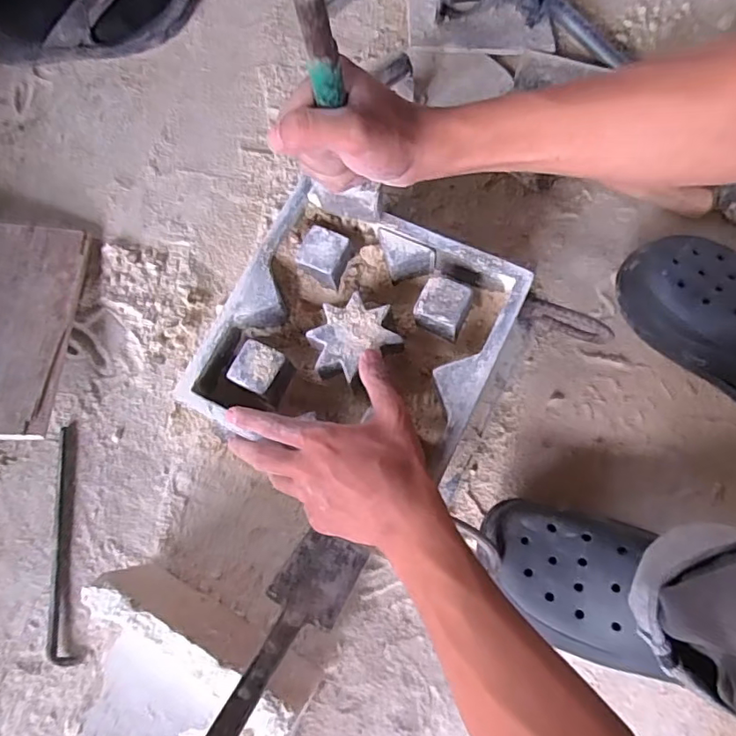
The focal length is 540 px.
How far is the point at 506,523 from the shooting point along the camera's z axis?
1.498 feet

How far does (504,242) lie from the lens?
60.6cm

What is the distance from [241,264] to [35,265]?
8.95 inches

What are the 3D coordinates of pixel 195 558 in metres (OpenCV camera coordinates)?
(-0.171, 0.189, 0.535)

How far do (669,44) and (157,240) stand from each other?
2.286 ft

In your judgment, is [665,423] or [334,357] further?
[665,423]

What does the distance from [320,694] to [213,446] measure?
255 millimetres

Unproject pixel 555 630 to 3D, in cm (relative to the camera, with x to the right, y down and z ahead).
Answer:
(15.3, 21.5, 44.0)

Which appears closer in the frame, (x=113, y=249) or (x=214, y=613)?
(x=214, y=613)

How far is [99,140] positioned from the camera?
26.94 inches

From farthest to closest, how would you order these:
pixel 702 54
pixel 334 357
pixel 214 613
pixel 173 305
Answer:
1. pixel 173 305
2. pixel 214 613
3. pixel 334 357
4. pixel 702 54

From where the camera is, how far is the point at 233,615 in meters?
0.51

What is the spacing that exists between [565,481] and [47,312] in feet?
1.87

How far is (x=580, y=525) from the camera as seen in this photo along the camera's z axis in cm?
44.8

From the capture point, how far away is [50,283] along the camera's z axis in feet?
1.96

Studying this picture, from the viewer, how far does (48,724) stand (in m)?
0.51

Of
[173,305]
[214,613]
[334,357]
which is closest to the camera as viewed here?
[334,357]

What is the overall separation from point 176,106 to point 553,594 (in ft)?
2.29

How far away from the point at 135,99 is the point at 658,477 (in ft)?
2.48

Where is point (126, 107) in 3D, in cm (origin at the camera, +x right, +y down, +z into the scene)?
(-31.0, -33.4, 69.3)

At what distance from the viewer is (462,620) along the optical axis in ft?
0.93

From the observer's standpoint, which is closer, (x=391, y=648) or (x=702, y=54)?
(x=702, y=54)

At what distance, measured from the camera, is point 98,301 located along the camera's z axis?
61.9 cm
